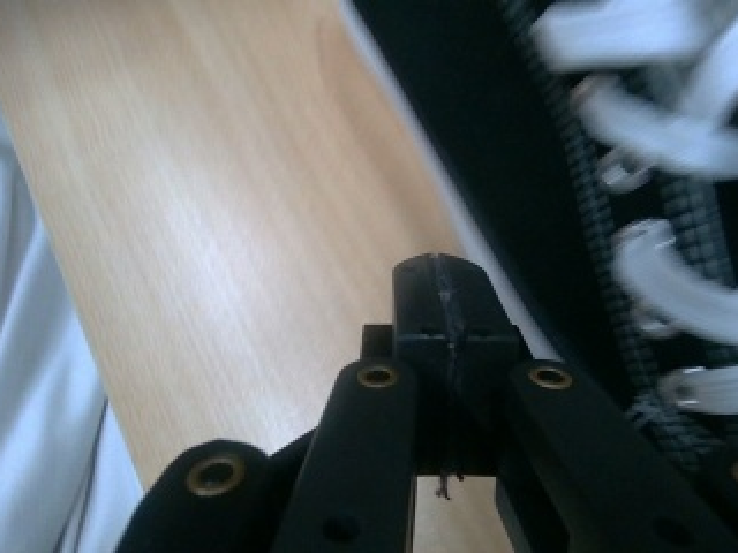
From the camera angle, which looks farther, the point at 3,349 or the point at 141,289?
the point at 3,349

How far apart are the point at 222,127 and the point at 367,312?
3.49 inches

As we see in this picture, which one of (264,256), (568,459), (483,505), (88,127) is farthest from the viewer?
(88,127)

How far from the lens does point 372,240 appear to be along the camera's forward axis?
0.167 meters

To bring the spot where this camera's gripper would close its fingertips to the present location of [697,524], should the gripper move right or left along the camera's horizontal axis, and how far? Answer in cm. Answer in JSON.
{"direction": "right", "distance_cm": 2.0}

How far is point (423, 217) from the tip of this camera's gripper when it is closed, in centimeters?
6.1

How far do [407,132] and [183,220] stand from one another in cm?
8.5

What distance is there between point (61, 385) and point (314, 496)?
0.205 m

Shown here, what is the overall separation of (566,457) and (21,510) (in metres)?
0.219

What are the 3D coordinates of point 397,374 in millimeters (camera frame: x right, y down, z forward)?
(4, 15, 74)

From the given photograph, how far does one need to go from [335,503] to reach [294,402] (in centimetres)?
11.0

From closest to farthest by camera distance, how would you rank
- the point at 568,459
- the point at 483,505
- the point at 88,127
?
1. the point at 568,459
2. the point at 483,505
3. the point at 88,127

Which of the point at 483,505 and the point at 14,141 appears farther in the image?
the point at 14,141

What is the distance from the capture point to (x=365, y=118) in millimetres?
179

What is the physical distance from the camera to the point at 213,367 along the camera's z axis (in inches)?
6.48

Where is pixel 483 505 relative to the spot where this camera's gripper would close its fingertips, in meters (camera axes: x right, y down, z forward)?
(0.020, 0.058, 0.028)

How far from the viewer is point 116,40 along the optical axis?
0.202 m

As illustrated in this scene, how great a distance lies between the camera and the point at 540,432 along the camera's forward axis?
0.204 ft

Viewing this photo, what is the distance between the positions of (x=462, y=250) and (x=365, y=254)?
0.032m

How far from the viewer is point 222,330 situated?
0.167 metres

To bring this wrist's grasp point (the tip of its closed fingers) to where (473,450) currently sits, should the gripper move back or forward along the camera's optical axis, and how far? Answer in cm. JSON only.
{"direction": "back", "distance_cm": 3.0}

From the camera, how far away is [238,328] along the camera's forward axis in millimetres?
167

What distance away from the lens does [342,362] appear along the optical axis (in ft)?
0.521

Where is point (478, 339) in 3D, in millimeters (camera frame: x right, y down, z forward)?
(17, 10, 78)

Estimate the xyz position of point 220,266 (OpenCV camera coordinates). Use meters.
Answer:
(-0.051, -0.004, 0.173)

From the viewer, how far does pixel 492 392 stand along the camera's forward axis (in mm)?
79

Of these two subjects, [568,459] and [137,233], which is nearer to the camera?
[568,459]
